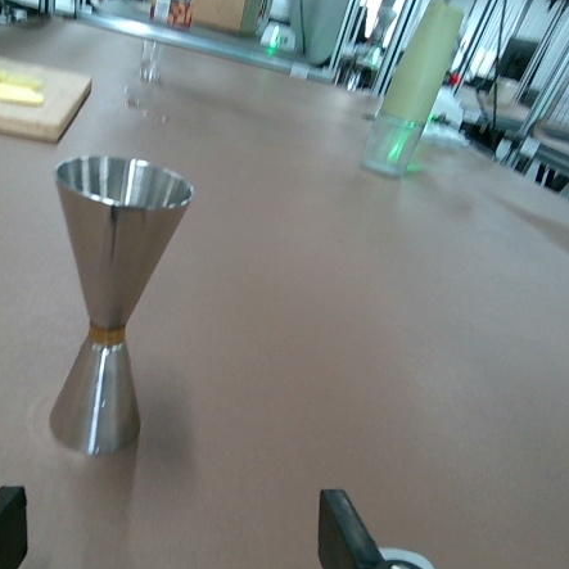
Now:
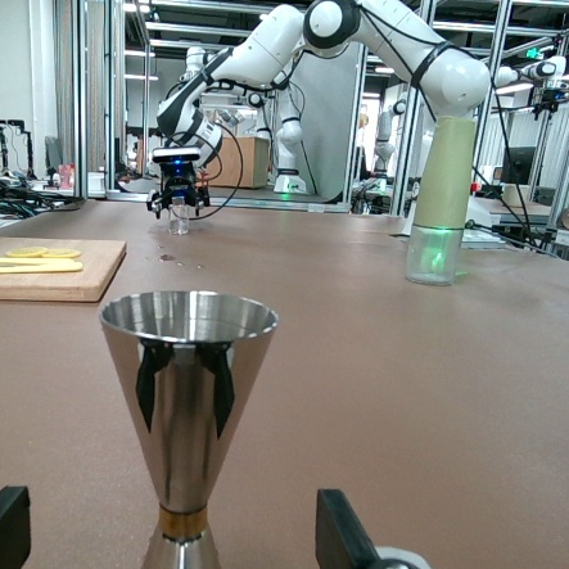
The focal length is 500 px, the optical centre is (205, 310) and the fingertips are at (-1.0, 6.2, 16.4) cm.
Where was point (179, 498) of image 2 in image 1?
[104, 315]
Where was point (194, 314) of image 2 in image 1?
[131, 180]
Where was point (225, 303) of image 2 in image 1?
[156, 175]
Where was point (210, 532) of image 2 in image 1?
[125, 345]
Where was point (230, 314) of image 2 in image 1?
[159, 184]
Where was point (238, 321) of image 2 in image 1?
[164, 191]
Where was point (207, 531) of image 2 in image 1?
[123, 344]
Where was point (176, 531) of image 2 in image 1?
[101, 342]
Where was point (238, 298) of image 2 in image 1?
[167, 172]
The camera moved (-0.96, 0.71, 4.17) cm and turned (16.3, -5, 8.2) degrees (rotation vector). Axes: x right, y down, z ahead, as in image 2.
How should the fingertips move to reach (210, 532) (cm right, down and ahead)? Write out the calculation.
Same point in image 1: (125, 345)
Lens distortion: small
Without the rotation = (125, 345) rotated by (-16.3, 5, -8.2) degrees = (182, 502)
Parallax in y = 502 - 532 = -30 px
Pixels from centre = 502 - 310 = 192 px
Depth = (focal length × move down - pixels from centre × move ahead) / parallax = (500 × 0.71 - 192 × 4.17) / (-30) = (355 - 800.64) / (-30) = -445.64 / (-30) = 14.9 cm
Right of the camera = (x - centre x) × depth / focal length = (210 - 205) × 14.9 / 500 = 0.1 cm
Down from the camera = (y - centre y) × depth / focal length = (532 - 310) × 14.9 / 500 = 6.6 cm
Offset = (right, down, depth) - fingertips = (0.1, 6.6, 14.9) - (-1.0, 6.2, 16.4) = (1.1, 0.4, -1.5) cm
Is that point where the fingertips would close? yes
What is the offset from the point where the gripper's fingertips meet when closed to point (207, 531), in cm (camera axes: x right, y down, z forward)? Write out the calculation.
Same point in image 1: (123, 344)
Lens distortion: small
Without the rotation = (123, 344) rotated by (-16.3, 5, -8.2) degrees = (180, 501)
Parallax in y = 501 - 531 = -30 px
Pixels from centre = 501 - 310 = 191 px
Depth = (focal length × move down - pixels from centre × move ahead) / parallax = (500 × 0.71 - 191 × 4.17) / (-30) = (355 - 796.47) / (-30) = -441.47 / (-30) = 14.7 cm
Right of the camera = (x - centre x) × depth / focal length = (207 - 205) × 14.7 / 500 = 0.1 cm
Down from the camera = (y - centre y) × depth / focal length = (531 - 310) × 14.7 / 500 = 6.5 cm
Offset = (right, down, depth) - fingertips = (0.1, 6.5, 14.7) - (-1.0, 6.2, 16.4) = (1.1, 0.3, -1.7) cm
Is that point where the fingertips would close? yes
